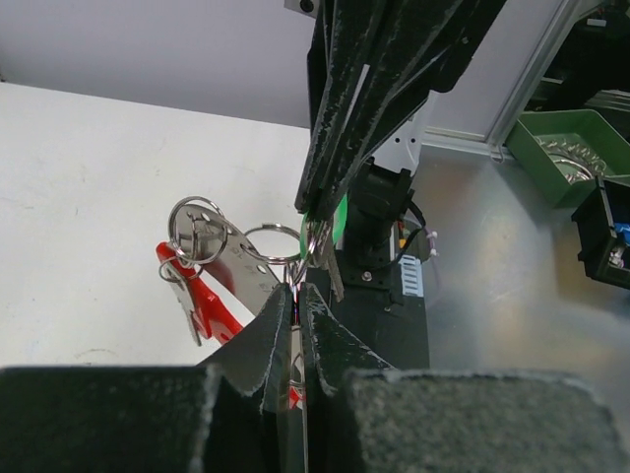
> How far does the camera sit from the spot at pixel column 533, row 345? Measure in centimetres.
57.0
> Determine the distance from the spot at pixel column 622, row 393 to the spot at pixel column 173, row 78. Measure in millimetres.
858
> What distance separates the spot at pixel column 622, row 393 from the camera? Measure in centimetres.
54.3
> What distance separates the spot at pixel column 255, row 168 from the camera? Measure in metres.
0.714
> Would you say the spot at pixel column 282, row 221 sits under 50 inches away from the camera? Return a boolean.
True
